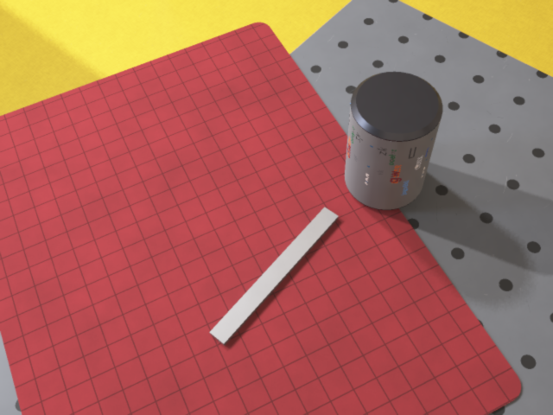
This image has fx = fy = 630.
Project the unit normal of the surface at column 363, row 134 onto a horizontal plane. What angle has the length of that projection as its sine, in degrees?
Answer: 89
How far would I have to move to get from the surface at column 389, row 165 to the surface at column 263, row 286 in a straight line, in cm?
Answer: 14.7
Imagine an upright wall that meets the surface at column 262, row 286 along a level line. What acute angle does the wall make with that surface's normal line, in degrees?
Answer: 0
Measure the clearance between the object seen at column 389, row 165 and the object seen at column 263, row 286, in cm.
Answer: 2.5
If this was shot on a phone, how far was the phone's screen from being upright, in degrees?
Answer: 58
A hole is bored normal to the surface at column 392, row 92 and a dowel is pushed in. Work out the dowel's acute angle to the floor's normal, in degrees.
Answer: 0
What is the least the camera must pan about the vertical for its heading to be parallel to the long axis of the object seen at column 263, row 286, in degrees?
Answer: 44
